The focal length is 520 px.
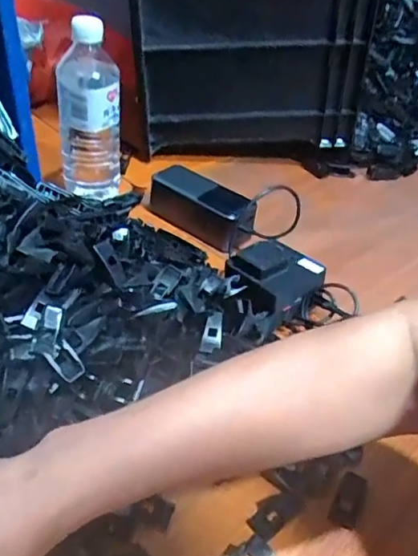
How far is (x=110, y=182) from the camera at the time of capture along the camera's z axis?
0.678 metres

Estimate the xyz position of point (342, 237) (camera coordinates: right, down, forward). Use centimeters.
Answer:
(17.1, -5.2, 66.7)

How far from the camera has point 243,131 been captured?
0.767 metres

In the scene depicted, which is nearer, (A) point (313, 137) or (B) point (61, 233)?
(B) point (61, 233)

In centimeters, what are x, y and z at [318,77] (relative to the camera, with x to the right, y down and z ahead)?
(14.7, -27.1, 70.1)

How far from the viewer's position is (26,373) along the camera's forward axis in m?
0.385

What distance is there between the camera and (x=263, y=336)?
1.530 feet

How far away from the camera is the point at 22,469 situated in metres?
0.268

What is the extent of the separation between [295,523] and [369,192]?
1.741ft

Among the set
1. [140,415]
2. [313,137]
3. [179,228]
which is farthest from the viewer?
[313,137]

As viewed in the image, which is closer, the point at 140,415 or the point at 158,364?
the point at 140,415

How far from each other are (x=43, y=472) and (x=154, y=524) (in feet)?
0.404

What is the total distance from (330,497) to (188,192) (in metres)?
0.365

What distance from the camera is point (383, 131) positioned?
84.3 centimetres

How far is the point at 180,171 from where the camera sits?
644mm

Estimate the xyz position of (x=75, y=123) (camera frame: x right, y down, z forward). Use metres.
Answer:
(-0.155, -0.179, 0.599)

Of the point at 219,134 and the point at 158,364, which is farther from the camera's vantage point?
the point at 219,134

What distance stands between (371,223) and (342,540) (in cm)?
44.3

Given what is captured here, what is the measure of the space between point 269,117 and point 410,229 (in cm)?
25.2

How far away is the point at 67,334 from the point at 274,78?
0.503 metres

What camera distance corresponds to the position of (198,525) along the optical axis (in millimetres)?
363

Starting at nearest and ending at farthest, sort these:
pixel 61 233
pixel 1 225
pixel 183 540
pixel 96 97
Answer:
1. pixel 183 540
2. pixel 1 225
3. pixel 61 233
4. pixel 96 97

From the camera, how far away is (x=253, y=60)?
0.723m
